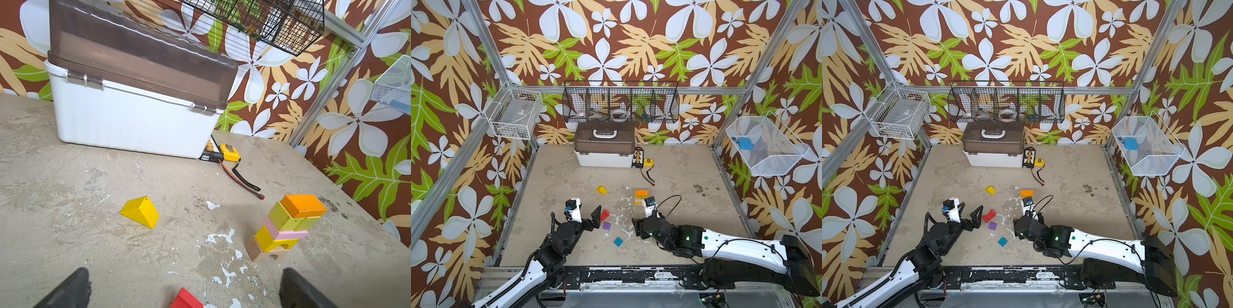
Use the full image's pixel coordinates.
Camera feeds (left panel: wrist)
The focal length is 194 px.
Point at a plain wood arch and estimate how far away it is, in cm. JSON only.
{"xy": [258, 253], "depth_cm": 30.4}
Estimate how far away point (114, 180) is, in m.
0.35
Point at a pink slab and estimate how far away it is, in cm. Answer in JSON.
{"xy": [290, 234], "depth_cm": 28.3}
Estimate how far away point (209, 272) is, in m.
0.28
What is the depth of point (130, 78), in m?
0.33
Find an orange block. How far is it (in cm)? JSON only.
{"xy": [301, 206], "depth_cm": 25.9}
